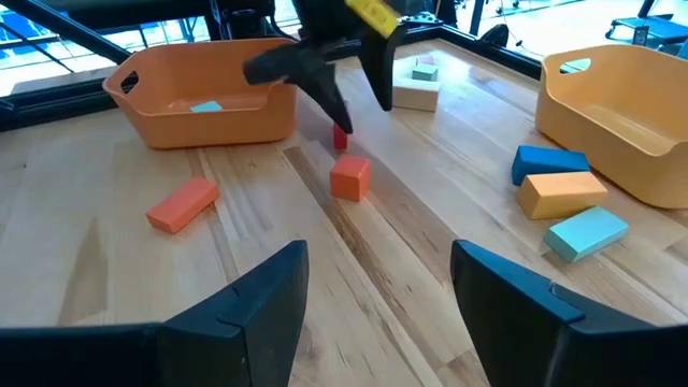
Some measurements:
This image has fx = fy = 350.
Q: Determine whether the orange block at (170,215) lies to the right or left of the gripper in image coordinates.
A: Left.
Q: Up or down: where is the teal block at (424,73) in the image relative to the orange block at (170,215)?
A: Up.
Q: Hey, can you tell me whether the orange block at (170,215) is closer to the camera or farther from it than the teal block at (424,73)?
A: Closer.
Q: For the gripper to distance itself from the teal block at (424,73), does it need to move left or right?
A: Left.
